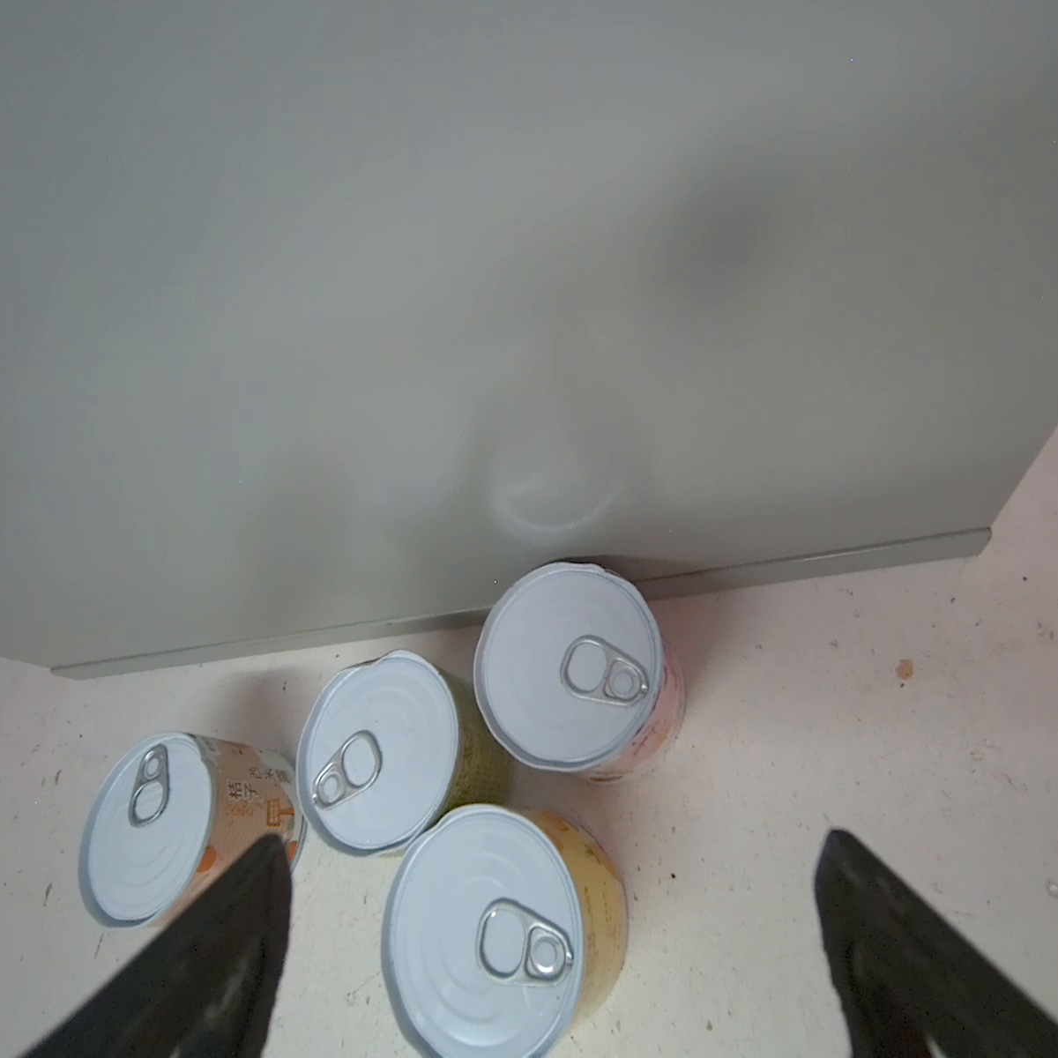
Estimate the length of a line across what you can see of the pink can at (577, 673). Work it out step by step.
Actual size ≈ 7.3 cm
Edges: (486, 720), (659, 633)
Size in the image = sqrt((659 - 486)^2 + (720 - 633)^2) = 194 px
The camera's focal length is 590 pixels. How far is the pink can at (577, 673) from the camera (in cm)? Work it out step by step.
Depth = focal length * actual size / size in the image = 590 * 7.3 / 194 = 22.2 cm
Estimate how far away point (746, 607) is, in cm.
27.0
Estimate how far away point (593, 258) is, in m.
0.12
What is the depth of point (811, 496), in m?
0.21
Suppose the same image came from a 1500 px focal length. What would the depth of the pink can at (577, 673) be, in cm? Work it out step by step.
Depth = focal length * actual size / size in the image = 1500 * 7.3 / 194 = 56.4 cm
